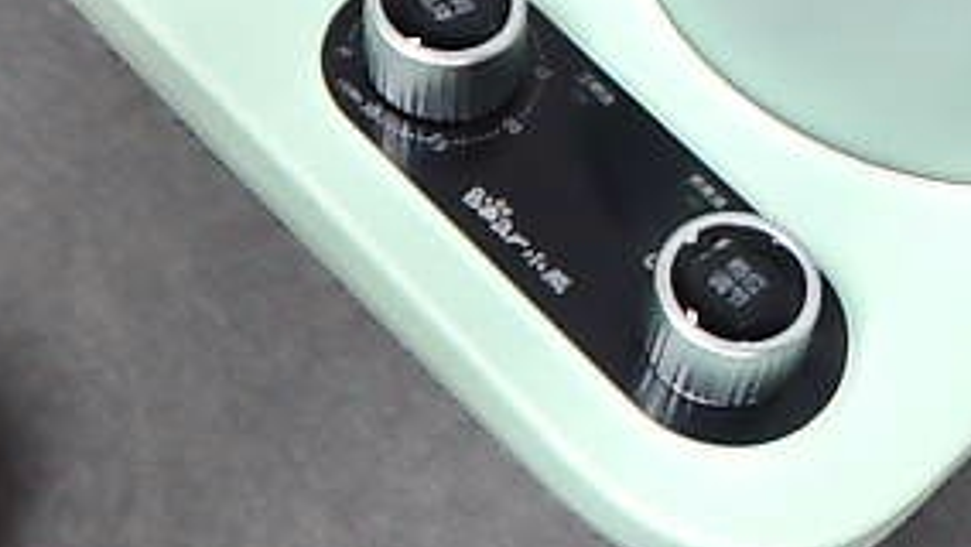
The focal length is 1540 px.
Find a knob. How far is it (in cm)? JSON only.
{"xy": [446, 5], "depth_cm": 31.6}
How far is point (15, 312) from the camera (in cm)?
34.7
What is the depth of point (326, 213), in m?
0.312
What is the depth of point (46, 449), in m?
0.332
